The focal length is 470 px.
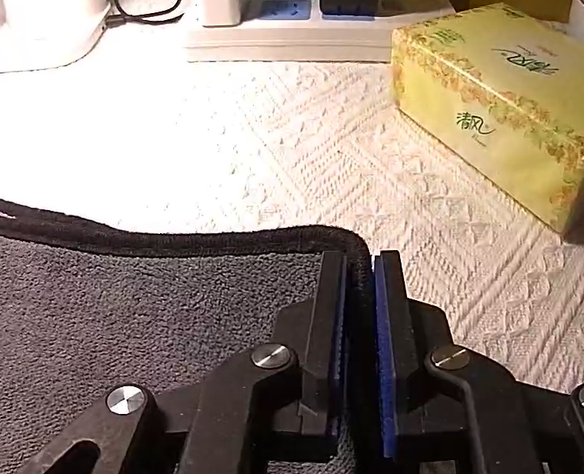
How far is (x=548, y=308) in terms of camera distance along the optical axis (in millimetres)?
163

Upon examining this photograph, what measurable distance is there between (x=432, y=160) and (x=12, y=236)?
20.0cm

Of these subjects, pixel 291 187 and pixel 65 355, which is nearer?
pixel 65 355

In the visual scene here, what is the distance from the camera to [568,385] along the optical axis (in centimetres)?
14.2

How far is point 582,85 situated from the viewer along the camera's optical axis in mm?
174

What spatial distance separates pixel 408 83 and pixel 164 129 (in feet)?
0.429

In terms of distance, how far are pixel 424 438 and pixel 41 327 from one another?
14.3cm

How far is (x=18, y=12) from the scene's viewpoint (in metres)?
0.300

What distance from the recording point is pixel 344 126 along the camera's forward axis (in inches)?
9.46

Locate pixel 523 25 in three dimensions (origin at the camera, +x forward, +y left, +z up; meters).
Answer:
(0.213, -0.123, 0.110)

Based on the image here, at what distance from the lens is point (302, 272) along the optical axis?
0.162m

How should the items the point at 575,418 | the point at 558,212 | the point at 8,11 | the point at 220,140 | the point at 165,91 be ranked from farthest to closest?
1. the point at 8,11
2. the point at 165,91
3. the point at 220,140
4. the point at 558,212
5. the point at 575,418

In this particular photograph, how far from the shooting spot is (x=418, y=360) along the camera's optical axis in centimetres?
8.3

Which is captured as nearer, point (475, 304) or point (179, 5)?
point (475, 304)

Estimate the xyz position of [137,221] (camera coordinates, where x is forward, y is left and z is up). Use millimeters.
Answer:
(202, 68, 5)

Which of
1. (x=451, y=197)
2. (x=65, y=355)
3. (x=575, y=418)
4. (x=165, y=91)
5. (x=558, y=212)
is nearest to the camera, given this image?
(x=575, y=418)

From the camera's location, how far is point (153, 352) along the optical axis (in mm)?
153

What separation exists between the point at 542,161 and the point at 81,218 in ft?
0.657

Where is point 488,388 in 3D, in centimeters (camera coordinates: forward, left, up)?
(7.2, -3.1, -2.7)

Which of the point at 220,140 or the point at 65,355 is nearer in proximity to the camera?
the point at 65,355

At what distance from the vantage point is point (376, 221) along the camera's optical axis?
0.652ft

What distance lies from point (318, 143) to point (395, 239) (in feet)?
0.228

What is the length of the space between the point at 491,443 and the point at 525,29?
8.86 inches
